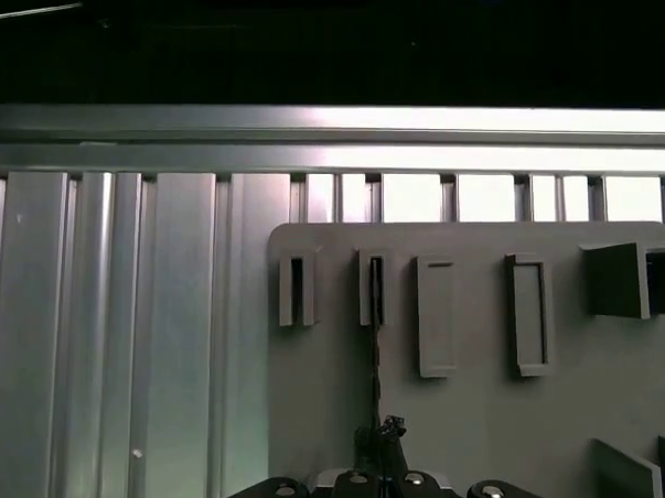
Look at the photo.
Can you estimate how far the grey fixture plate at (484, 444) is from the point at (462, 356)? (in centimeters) ~4.5cm.
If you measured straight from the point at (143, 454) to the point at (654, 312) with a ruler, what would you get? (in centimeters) ~26.7cm.
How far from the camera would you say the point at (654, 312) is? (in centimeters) ~21.5cm.
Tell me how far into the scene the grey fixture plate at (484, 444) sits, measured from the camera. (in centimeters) ~21.3cm.
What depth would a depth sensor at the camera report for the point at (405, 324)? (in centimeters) ~21.7cm.
